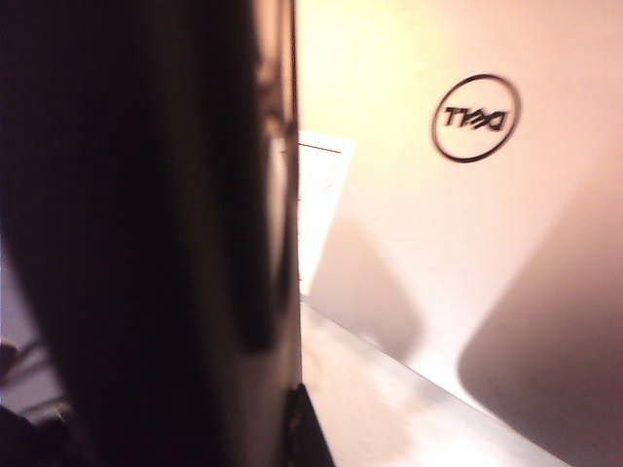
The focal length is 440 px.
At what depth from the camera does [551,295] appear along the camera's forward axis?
0.16 meters

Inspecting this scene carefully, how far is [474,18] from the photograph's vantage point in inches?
8.03

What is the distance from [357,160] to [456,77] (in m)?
0.06

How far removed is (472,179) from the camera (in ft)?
0.62

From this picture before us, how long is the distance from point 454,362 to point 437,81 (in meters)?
0.13

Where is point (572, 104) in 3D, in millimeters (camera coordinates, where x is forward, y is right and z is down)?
(167, 96, -48)

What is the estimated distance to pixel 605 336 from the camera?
14.6cm

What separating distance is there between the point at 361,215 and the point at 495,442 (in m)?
0.12

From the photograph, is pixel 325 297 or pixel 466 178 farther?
pixel 325 297

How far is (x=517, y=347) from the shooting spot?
16.6cm

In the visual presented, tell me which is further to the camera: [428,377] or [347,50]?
[347,50]

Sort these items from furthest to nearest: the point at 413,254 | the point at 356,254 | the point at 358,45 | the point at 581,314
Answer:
1. the point at 358,45
2. the point at 356,254
3. the point at 413,254
4. the point at 581,314

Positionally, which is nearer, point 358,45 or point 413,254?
point 413,254

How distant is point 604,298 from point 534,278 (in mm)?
23

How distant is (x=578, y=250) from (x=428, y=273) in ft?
0.20

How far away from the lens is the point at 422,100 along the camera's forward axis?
21.6 cm

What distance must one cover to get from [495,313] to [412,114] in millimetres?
103

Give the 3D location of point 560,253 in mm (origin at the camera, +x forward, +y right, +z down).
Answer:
(161, 88, 8)

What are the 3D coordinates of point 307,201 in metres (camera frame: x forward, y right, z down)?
(0.262, -0.006, -0.018)

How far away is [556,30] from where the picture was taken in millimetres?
177

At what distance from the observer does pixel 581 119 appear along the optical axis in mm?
164

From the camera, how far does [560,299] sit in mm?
158

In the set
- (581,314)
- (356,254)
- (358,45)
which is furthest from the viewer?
(358,45)
